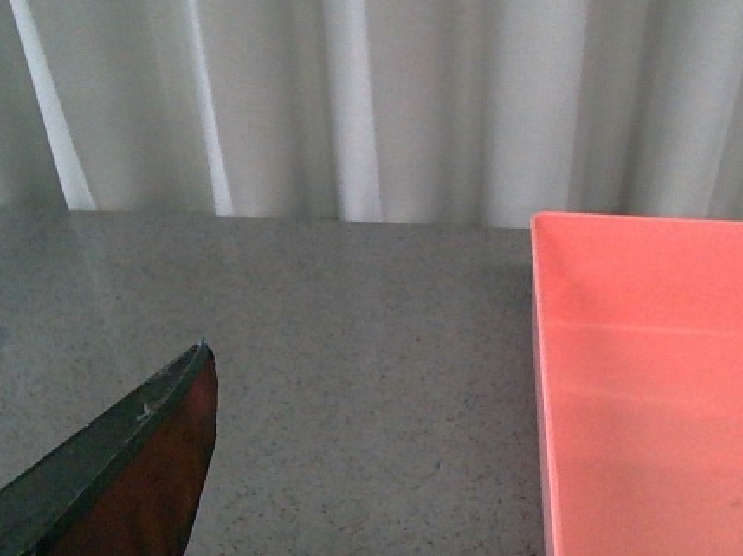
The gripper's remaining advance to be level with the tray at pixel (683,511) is 193 millimetres.
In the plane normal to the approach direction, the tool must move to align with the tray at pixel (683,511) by 142 millimetres right and 295 millimetres down.
